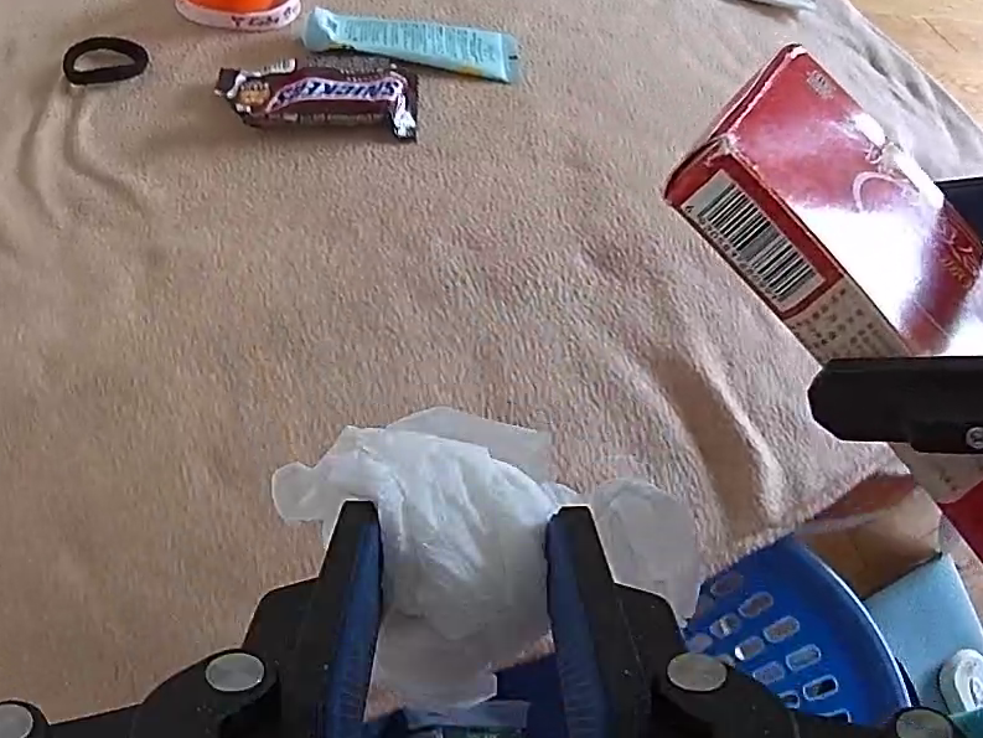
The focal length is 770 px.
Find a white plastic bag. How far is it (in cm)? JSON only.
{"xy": [460, 489], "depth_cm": 11.5}
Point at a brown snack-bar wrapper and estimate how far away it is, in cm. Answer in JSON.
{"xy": [336, 91], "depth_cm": 29.8}
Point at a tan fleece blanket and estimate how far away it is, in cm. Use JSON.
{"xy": [55, 337], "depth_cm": 23.2}
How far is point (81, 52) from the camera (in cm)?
30.7
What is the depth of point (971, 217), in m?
0.186
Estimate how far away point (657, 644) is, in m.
0.085
